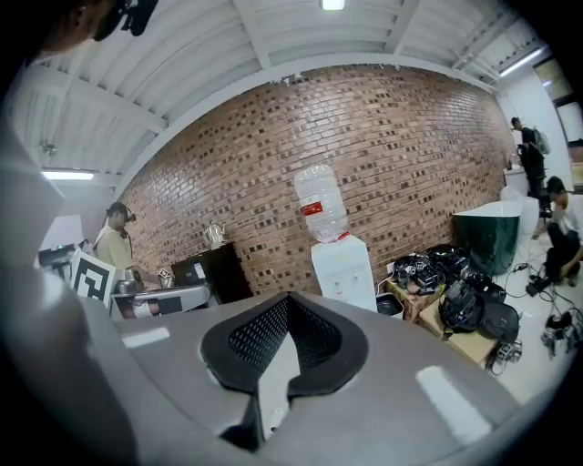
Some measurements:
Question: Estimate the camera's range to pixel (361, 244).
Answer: 66.7 cm

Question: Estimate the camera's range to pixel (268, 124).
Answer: 101.0 cm

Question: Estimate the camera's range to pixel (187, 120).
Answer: 108.4 cm

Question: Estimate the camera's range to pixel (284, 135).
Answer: 101.1 cm

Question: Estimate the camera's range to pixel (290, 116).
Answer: 98.1 cm

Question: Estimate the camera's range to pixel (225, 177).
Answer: 112.0 cm

